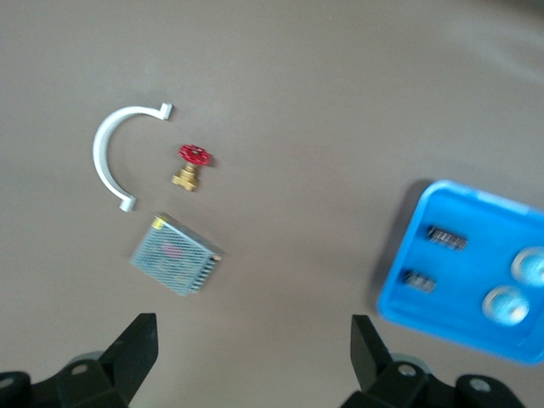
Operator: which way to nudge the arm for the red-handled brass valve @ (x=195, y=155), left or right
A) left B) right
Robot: A) left
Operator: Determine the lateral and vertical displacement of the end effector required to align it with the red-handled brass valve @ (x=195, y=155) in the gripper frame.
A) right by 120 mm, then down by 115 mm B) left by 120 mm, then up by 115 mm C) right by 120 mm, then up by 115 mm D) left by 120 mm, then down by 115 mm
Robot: B) left by 120 mm, then up by 115 mm
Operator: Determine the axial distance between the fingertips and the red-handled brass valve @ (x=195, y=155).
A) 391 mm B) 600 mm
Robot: A) 391 mm
